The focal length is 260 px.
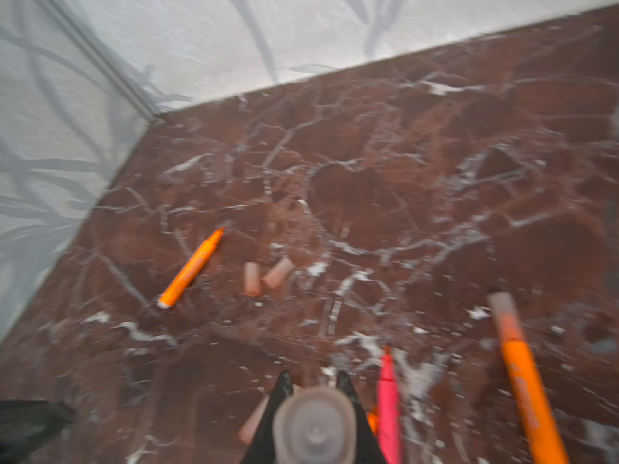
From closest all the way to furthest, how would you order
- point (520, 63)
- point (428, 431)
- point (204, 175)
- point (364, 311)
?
point (428, 431)
point (364, 311)
point (520, 63)
point (204, 175)

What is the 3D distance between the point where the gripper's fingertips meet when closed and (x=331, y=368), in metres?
0.164

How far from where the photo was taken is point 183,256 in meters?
0.386

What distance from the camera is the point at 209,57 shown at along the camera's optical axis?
0.569 m

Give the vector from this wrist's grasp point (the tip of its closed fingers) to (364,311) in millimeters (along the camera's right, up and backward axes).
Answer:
(55, -22, -162)

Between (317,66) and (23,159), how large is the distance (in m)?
0.604

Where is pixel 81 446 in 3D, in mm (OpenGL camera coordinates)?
(-259, -228, -294)

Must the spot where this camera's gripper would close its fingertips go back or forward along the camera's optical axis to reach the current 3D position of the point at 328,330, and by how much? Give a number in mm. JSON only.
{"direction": "forward", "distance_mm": 166}

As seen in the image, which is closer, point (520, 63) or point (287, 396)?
point (287, 396)

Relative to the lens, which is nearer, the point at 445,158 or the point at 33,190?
the point at 445,158

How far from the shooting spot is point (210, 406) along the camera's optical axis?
0.265 meters

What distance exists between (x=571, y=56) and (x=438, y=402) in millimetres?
406

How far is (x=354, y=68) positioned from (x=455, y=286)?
39.7cm

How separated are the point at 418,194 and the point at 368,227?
0.066 m

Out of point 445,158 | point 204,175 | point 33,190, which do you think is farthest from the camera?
point 33,190

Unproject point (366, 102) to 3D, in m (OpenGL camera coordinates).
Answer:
(0.090, 0.190, -0.411)

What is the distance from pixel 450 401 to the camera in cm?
20.0

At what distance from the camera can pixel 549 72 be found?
12.51 inches

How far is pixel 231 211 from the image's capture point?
397 millimetres

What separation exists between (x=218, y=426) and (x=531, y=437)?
9.95 inches

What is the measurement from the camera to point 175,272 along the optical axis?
0.376 m

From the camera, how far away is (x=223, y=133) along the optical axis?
52.0 cm

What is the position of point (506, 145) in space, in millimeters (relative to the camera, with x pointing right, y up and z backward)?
(219, 90, -290)

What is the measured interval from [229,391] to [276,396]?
0.744 ft

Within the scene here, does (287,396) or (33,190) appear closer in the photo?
(287,396)

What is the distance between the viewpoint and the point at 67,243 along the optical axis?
57.4cm

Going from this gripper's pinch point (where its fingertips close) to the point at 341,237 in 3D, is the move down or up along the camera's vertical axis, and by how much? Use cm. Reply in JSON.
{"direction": "up", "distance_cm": 4.5}
